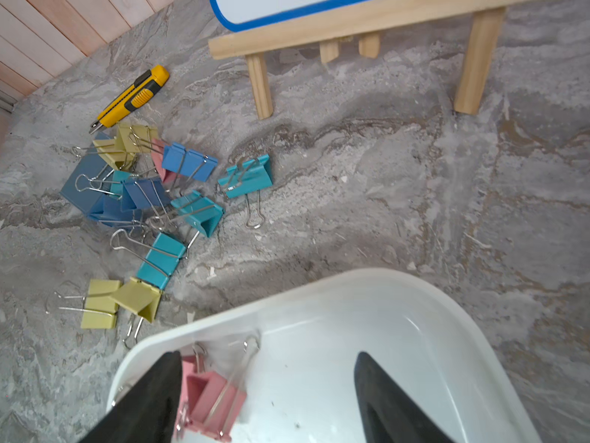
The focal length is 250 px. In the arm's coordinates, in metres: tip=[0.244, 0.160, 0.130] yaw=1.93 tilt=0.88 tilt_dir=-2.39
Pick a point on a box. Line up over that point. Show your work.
Box: pixel (350, 331)
Going straight down, the gripper lands at: (332, 338)
Gap right in the picture ~ 0.014 m
Gap up in the picture ~ 0.005 m
Picture right, in the arm's axes = (cos(yaw), sin(yaw)) = (cos(1.93), sin(1.93)) = (-0.352, 0.936)
Picture up, in the arm's axes = (-sin(yaw), cos(yaw)) = (-0.936, -0.352)
Move = gap right * picture right + gap up * picture up = 0.014 * (-0.352, 0.936) + 0.005 * (-0.936, -0.352) = (-0.010, 0.011) m
Target = tip + move = (0.244, 0.160) + (-0.010, 0.011) = (0.234, 0.171) m
Length of the move = sqrt((-0.010)**2 + 0.011**2) = 0.015 m
Already lined up (within 0.02 m)? 0.015 < 0.02, so yes
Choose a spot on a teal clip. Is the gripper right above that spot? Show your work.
Teal clip: pixel (247, 177)
Going straight down, the gripper lands at: (332, 338)
Gap right in the picture ~ -0.070 m
Gap up in the picture ~ 0.137 m
Picture right, in the arm's axes = (cos(yaw), sin(yaw)) = (cos(1.93), sin(1.93)) = (-0.352, 0.936)
Picture up, in the arm's axes = (-sin(yaw), cos(yaw)) = (-0.936, -0.352)
Move = gap right * picture right + gap up * picture up = -0.070 * (-0.352, 0.936) + 0.137 * (-0.936, -0.352) = (-0.104, -0.114) m
Target = tip + move = (0.244, 0.160) + (-0.104, -0.114) = (0.140, 0.046) m
Length of the move = sqrt((-0.104)**2 + (-0.114)**2) = 0.154 m
Lined up (within 0.02 m)? 0.154 >= 0.02, so no
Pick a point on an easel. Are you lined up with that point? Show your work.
Easel: pixel (260, 78)
Going straight down, the gripper lands at: (332, 338)
Gap right in the picture ~ -0.043 m
Gap up in the picture ~ 0.220 m
Picture right, in the arm's axes = (cos(yaw), sin(yaw)) = (cos(1.93), sin(1.93)) = (-0.352, 0.936)
Picture up, in the arm's axes = (-sin(yaw), cos(yaw)) = (-0.936, -0.352)
Move = gap right * picture right + gap up * picture up = -0.043 * (-0.352, 0.936) + 0.220 * (-0.936, -0.352) = (-0.191, -0.118) m
Target = tip + move = (0.244, 0.160) + (-0.191, -0.118) = (0.053, 0.042) m
Length of the move = sqrt((-0.191)**2 + (-0.118)**2) = 0.225 m
Lined up (within 0.02 m)? 0.225 >= 0.02, so no
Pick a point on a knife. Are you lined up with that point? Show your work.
Knife: pixel (132, 98)
Going straight down, the gripper lands at: (332, 338)
Gap right in the picture ~ -0.271 m
Gap up in the picture ~ 0.305 m
Picture right, in the arm's axes = (cos(yaw), sin(yaw)) = (cos(1.93), sin(1.93)) = (-0.352, 0.936)
Picture up, in the arm's axes = (-sin(yaw), cos(yaw)) = (-0.936, -0.352)
Move = gap right * picture right + gap up * picture up = -0.271 * (-0.352, 0.936) + 0.305 * (-0.936, -0.352) = (-0.190, -0.361) m
Target = tip + move = (0.244, 0.160) + (-0.190, -0.361) = (0.054, -0.201) m
Length of the move = sqrt((-0.190)**2 + (-0.361)**2) = 0.408 m
Lined up (within 0.02 m)? 0.408 >= 0.02, so no
